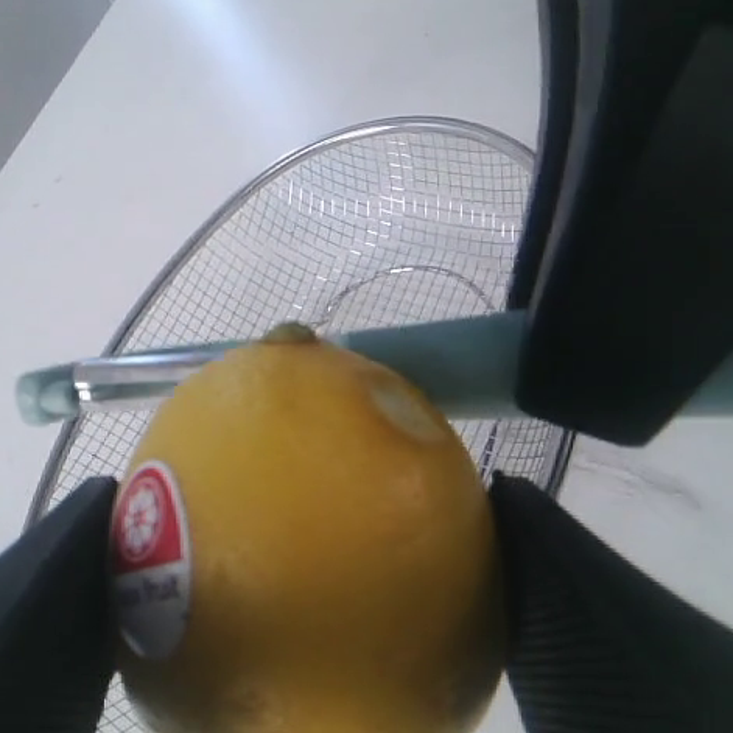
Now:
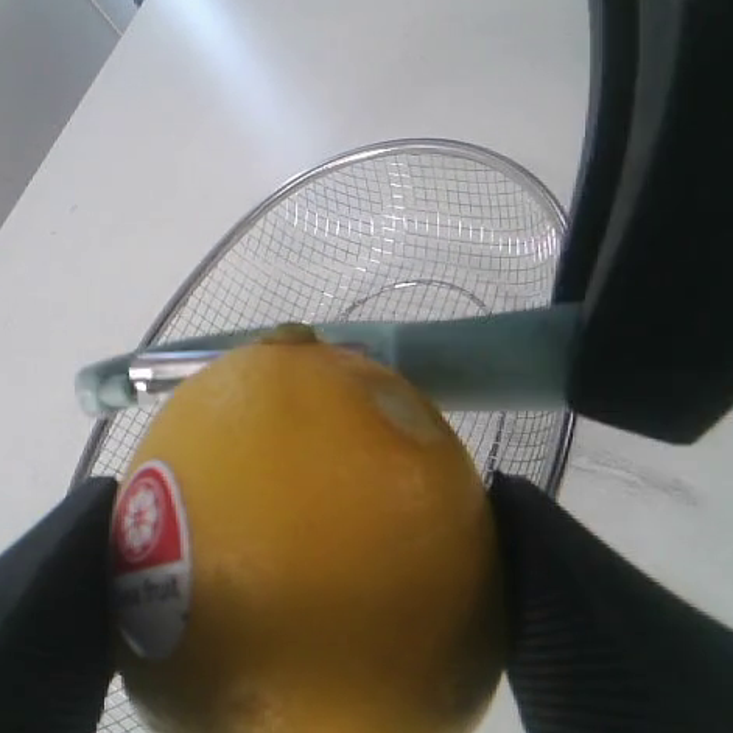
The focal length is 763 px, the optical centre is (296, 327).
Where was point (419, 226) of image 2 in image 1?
[418, 209]
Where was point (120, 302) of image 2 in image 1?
[103, 280]
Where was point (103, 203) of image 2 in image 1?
[88, 176]
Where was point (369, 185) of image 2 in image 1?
[367, 165]
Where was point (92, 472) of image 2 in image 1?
[69, 457]
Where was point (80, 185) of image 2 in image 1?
[64, 157]
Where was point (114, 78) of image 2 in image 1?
[102, 47]
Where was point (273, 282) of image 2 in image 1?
[263, 263]
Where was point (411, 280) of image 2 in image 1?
[408, 266]
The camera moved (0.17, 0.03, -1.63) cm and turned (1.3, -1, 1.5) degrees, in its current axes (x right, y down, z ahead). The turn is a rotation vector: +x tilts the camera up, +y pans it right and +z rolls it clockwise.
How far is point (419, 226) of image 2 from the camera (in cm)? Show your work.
In image 1: (418, 209)
Lens distortion: small
Without the rotation = (418, 209) rotated by (-1.3, 1, -1.5) degrees = (428, 223)
Shift in x = 428 - 419 = 9 px, too small to triangulate
Depth by eye ≈ 38.2 cm
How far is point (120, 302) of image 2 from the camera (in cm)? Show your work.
In image 1: (103, 280)
Lens distortion: small
Without the rotation = (103, 280) rotated by (-1.3, 1, -1.5) degrees = (116, 302)
Shift in x = 116 - 120 = -4 px, too small to triangulate
Depth by eye ≈ 51.6 cm
